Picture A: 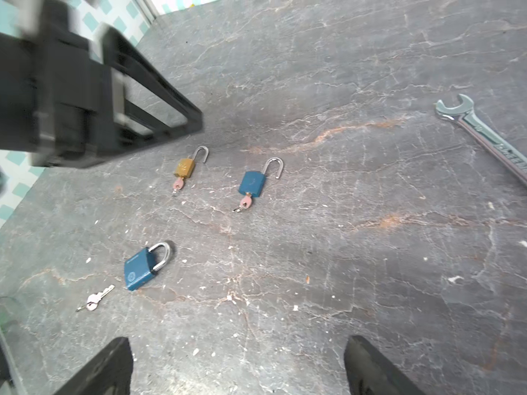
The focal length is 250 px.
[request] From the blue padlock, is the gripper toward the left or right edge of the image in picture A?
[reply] right
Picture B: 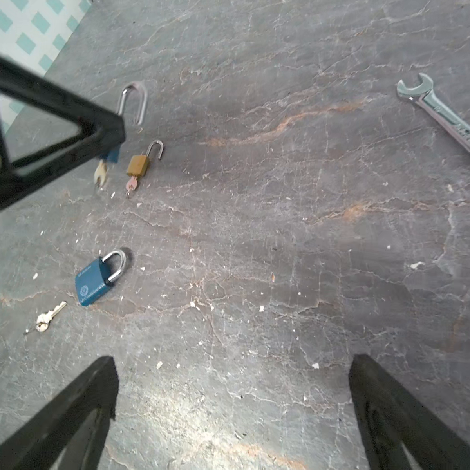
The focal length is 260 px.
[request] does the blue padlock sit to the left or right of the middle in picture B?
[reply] left
